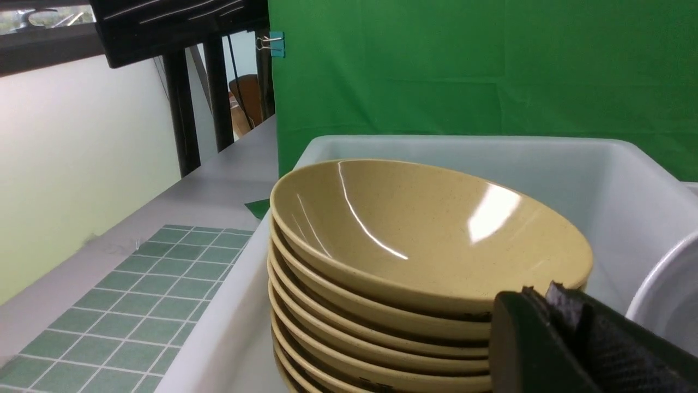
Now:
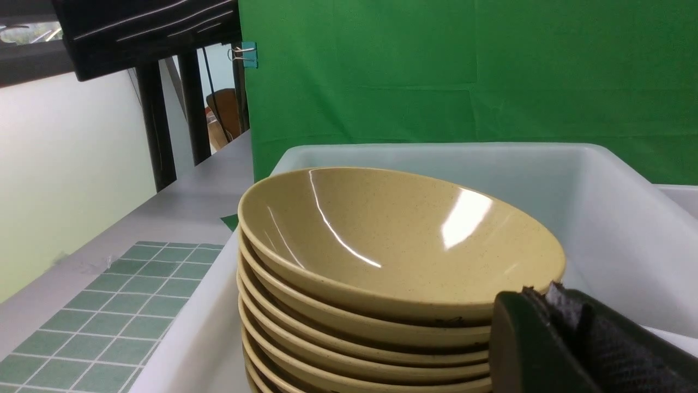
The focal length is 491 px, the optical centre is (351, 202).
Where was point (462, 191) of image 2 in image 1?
[490, 186]
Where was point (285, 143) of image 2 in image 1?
[310, 132]
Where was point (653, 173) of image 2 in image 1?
[681, 170]
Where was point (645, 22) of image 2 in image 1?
[679, 18]
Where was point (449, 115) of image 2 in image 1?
[475, 108]
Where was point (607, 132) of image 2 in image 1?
[636, 128]
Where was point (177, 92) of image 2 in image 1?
[201, 79]
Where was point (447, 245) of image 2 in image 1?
[473, 240]
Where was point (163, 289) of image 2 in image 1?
[190, 271]
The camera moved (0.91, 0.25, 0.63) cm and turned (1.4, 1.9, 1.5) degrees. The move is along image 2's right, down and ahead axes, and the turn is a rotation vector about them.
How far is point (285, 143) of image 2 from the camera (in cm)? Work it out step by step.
Same point in image 1: (310, 132)
Lens distortion: small
Without the rotation = (310, 132) rotated by (-1.4, -1.9, -1.5) degrees = (292, 145)
Disparity in x = 292 - 285 = 7 px, too small to triangulate
Depth by eye ~ 66.2 cm
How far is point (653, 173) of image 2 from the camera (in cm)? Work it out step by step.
Same point in image 1: (681, 170)
Lens distortion: small
Without the rotation = (681, 170) rotated by (-1.4, -1.9, -1.5) degrees = (657, 174)
Disparity in x = 657 - 653 = 4 px, too small to triangulate
Depth by eye ~ 60.4 cm
